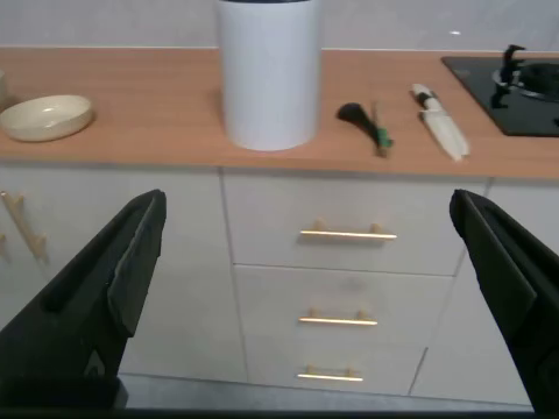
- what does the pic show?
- A kitchen counter with a bowl, a white cylinder and a few small items on it, above pale cabinets and drawers, seen between two black gripper fingers.
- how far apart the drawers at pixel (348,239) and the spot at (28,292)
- The distance is about 61.8 centimeters.
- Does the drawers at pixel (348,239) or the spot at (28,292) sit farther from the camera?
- The spot at (28,292), I'd say.
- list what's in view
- counter, cabinets, drawers, white cylinder, bowl, stovetop, gripper fingers
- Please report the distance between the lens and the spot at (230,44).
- That's 41.9 centimeters.
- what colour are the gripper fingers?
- The gripper fingers are black.
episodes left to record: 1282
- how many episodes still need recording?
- There are 1282 episodes left to record.
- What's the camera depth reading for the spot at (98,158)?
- 49.2 centimeters.
